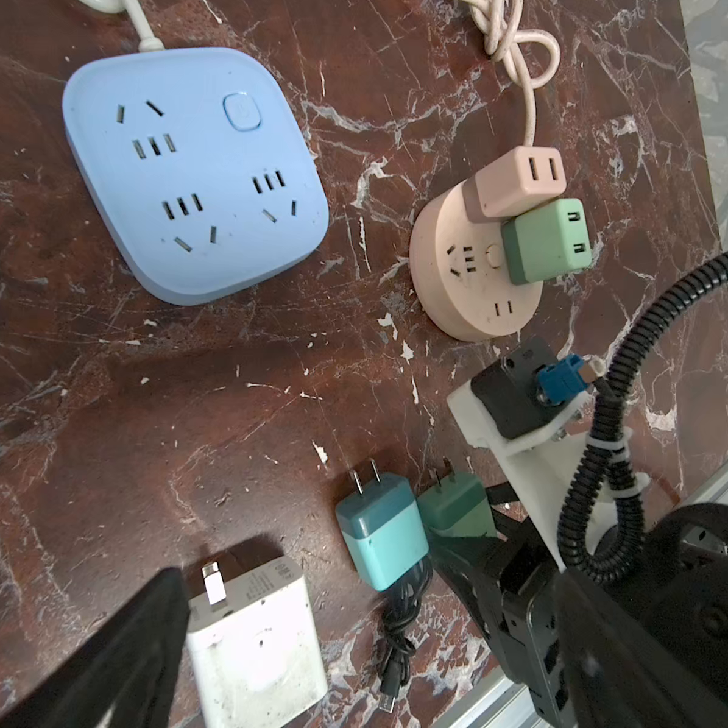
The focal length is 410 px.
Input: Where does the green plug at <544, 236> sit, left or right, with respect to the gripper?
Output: Right, I think.
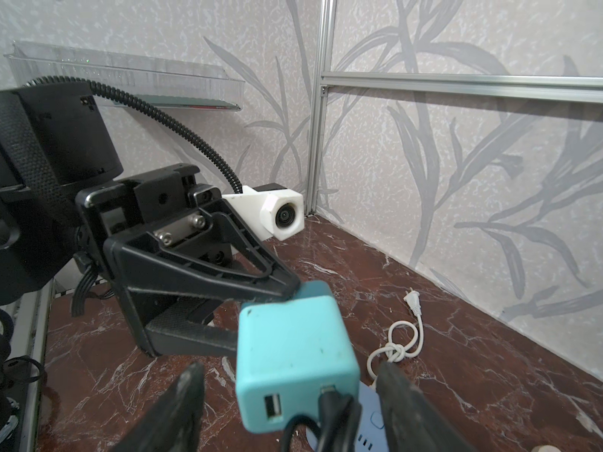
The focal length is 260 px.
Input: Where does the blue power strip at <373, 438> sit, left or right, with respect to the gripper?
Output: Right, I think.
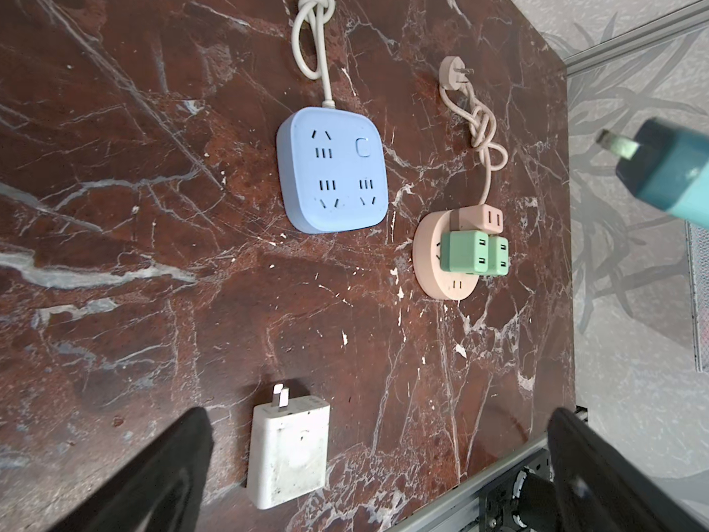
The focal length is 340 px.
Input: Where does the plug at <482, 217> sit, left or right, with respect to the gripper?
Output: Right, I think.
